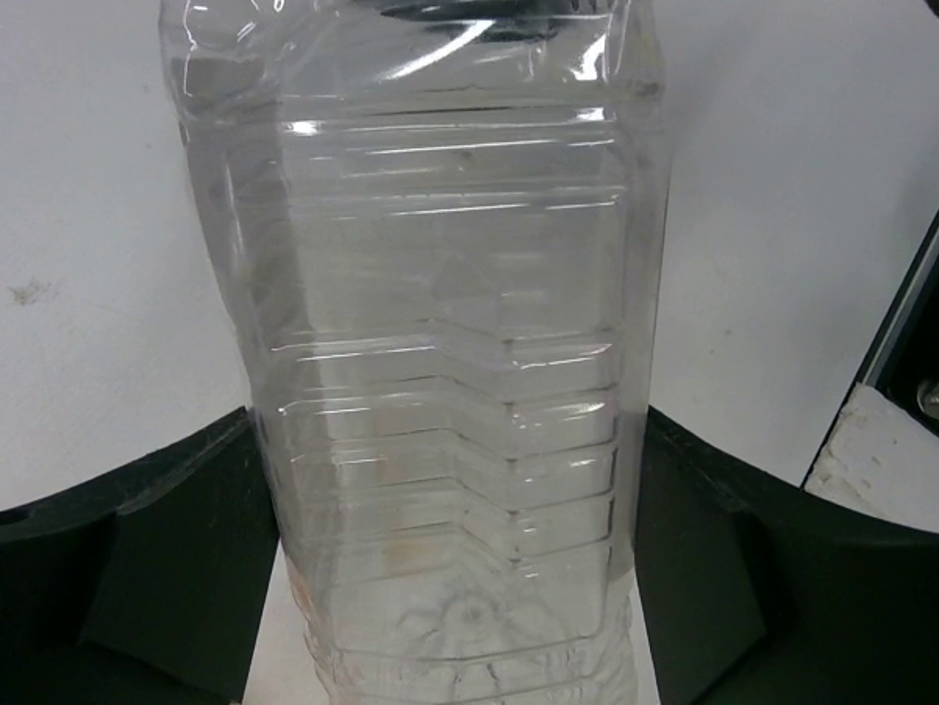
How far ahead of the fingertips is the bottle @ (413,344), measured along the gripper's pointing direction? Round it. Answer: The forward distance from the fingertips along the approach axis to the bottle @ (413,344) is 3 centimetres.
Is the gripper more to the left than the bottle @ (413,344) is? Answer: no
